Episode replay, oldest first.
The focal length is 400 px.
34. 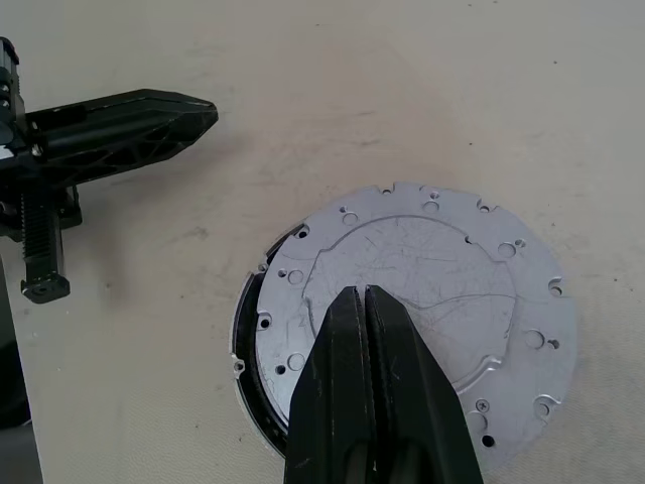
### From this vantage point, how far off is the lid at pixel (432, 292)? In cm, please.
10.2 cm

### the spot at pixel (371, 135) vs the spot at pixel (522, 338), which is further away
The spot at pixel (371, 135)

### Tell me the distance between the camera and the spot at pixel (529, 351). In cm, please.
9.2 cm

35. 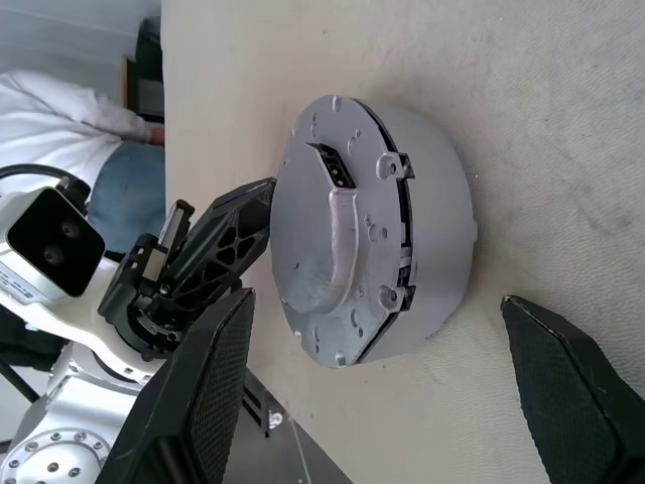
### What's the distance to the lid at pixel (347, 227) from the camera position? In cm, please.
11.6 cm

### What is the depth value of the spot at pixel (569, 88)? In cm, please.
9.6 cm

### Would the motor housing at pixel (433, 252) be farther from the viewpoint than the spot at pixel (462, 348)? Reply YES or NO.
NO

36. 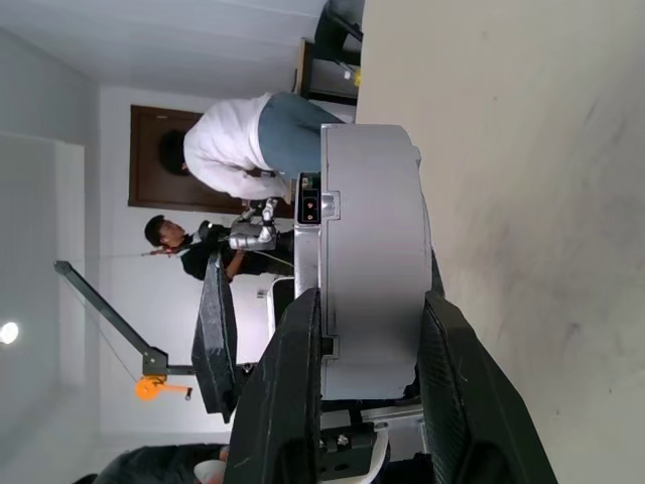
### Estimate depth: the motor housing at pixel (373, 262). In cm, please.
8.9 cm

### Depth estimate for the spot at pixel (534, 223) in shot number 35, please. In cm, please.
10.5 cm

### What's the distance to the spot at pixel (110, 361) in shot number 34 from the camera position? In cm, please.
16.2 cm

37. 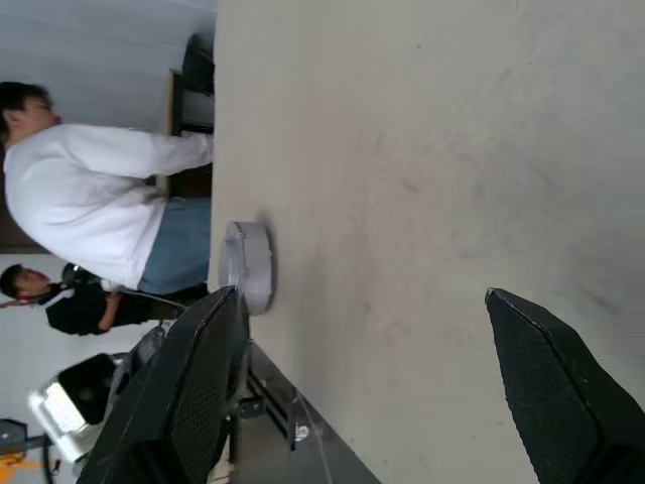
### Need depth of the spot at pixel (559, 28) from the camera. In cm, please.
13.0 cm

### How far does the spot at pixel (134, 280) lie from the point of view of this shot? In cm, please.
102.6 cm

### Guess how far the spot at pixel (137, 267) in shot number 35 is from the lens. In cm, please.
16.9 cm

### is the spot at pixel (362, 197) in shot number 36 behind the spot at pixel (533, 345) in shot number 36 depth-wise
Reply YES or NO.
NO

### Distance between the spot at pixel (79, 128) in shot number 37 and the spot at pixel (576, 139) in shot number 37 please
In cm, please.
108.9 cm

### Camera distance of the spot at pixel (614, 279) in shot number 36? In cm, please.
16.8 cm

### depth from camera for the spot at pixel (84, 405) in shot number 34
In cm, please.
15.4 cm

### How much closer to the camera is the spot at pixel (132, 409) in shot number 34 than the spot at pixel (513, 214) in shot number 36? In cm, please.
8.4 cm

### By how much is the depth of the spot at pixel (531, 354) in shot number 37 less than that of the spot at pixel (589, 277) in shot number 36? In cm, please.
10.0 cm

